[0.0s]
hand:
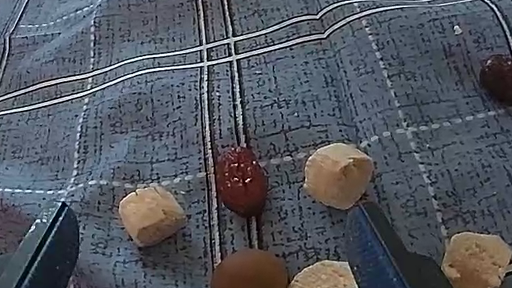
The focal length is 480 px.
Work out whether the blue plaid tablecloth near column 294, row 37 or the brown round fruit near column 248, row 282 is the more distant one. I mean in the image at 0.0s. blue plaid tablecloth
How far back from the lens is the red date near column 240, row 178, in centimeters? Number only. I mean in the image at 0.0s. 18.2
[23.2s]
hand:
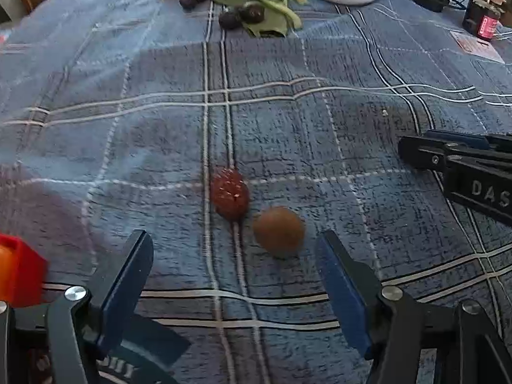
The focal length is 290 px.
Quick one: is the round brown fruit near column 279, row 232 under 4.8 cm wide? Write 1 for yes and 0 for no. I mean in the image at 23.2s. 1
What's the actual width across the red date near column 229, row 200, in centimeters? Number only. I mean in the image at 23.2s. 2.0
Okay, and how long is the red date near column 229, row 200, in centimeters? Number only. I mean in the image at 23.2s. 2.9
